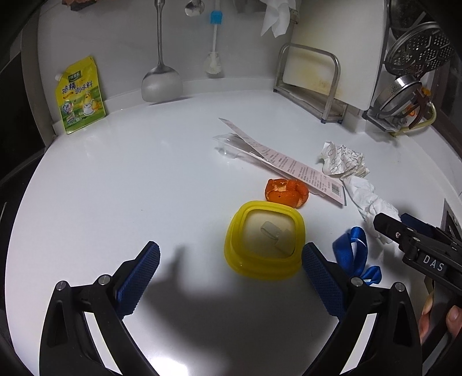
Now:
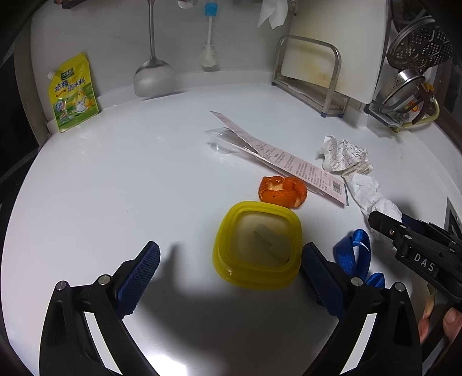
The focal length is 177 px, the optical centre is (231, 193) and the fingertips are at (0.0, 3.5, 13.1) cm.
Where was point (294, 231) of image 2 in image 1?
[298, 227]
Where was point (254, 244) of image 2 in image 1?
[262, 238]
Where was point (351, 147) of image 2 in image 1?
[348, 151]
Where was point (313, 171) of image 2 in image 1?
[313, 174]
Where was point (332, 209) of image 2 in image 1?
[331, 209]
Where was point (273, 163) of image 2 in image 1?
[278, 167]
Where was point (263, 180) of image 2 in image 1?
[269, 182]
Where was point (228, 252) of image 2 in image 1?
[239, 245]
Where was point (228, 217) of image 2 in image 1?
[239, 214]
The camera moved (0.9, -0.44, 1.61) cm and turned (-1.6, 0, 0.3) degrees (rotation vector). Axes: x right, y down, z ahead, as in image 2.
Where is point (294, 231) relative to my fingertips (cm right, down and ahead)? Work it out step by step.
Match in image 1: (298, 227)
Lens distortion: small
Without the rotation = (298, 227) rotated by (1.6, 0, -0.3) degrees = (298, 222)
Parallax in y = 222 - 231 = -9 px, too small to triangulate
Depth ≈ 13.2 cm
Right of the camera ≈ 5.0 cm
Down from the camera ≈ 3.0 cm
From the fingertips = (right, down, depth) - fingertips = (5.0, 3.0, 13.2) - (0.0, 3.5, 13.1) = (5.0, -0.5, 0.1) cm
Between the fingers? no
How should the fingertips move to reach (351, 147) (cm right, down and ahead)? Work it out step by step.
Match in image 1: (348, 151)
Lens distortion: too large to triangulate
Depth ≈ 17.6 cm
Right of the camera ≈ 14.7 cm
Down from the camera ≈ -5.7 cm
From the fingertips = (right, down, depth) - fingertips = (14.7, -5.7, 17.6) - (0.0, 3.5, 13.1) = (14.7, -9.2, 4.5) cm
Between the fingers? no
